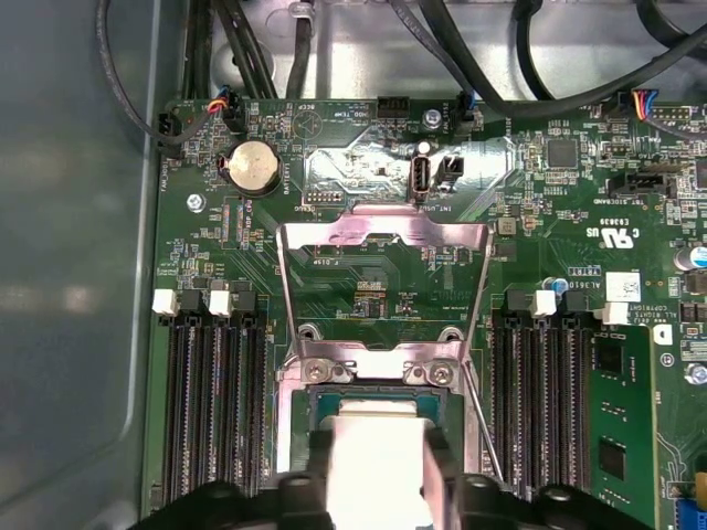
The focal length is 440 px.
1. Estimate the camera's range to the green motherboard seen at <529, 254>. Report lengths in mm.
171 mm
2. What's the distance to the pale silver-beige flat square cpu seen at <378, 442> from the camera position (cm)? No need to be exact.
16 cm
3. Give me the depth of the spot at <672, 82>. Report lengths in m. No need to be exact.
0.19 m
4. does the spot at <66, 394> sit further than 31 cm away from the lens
no
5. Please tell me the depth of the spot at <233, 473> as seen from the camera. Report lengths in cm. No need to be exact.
17 cm
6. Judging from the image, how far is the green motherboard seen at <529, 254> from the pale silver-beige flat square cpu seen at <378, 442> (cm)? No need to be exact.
9 cm
